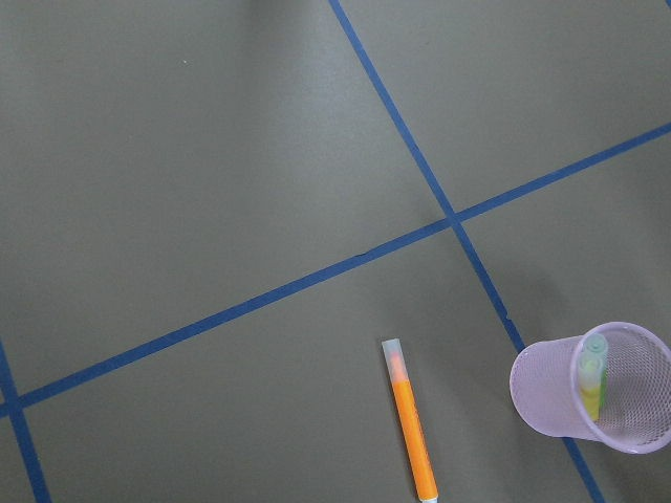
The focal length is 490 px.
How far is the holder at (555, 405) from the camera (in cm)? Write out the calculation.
Actual span ≈ 8.2 cm
Opposite edges: (590, 330), (590, 440)
Span in pixels = 440 - 330 = 110 px
Distance = focal length * actual span / span in pixels = 490 * 8.2 / 110 = 36.5 cm
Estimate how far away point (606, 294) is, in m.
0.47
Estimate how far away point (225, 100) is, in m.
0.47
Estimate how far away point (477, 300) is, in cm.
44.8
